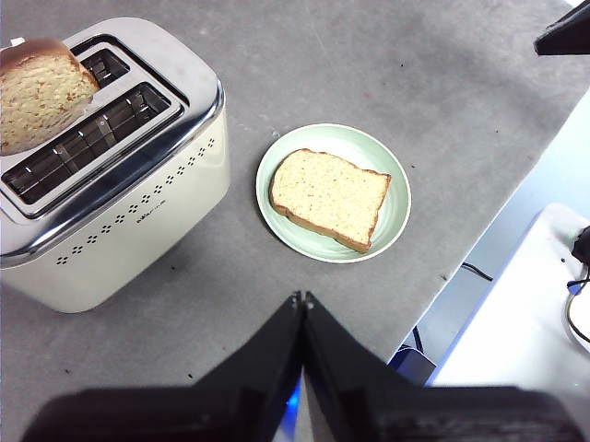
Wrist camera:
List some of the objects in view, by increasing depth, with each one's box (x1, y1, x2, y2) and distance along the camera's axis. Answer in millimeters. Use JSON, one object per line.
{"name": "cream metal toaster", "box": [0, 17, 230, 312], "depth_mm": 319}
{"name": "bread slice", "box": [0, 39, 100, 156], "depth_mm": 339}
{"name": "bread slice", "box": [270, 148, 391, 253], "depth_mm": 522}
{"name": "light green plate", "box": [255, 123, 411, 263], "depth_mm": 584}

